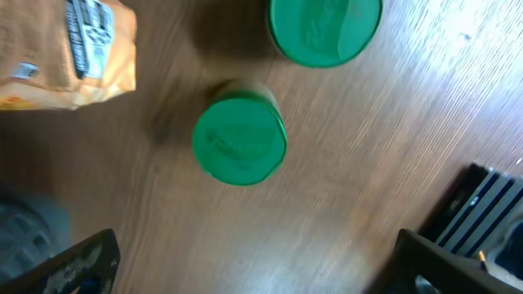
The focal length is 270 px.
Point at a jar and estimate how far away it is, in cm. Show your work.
Location: (239, 140)
Edges: (208, 172), (274, 107)
Size in pixels = sqrt((274 - 208)**2 + (172 - 107)**2) = 93 px
Actual size ~ 6.6 cm
Distance = focal length * actual size / size in pixels = 270 * 6.6 / 93 = 19.2 cm
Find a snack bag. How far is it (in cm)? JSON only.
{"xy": [70, 49], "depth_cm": 16.5}
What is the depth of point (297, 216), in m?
0.31
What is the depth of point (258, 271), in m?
0.34
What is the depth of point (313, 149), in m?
0.28
